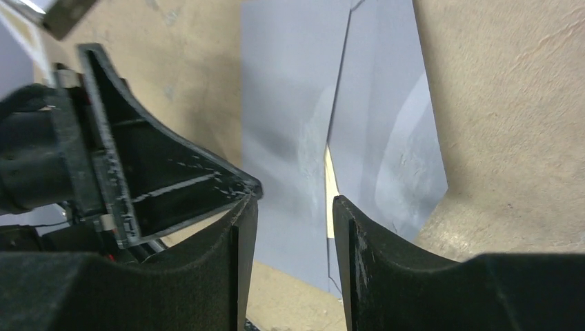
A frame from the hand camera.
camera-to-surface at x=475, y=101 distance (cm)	16.3
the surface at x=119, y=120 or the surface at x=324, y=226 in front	surface at x=119, y=120
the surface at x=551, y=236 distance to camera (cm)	15.7
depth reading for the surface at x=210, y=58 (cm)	26.2
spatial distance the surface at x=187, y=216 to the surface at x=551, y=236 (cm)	20.0
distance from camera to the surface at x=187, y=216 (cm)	17.5
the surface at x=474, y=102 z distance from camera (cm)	16.3
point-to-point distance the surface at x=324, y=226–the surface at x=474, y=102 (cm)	13.1
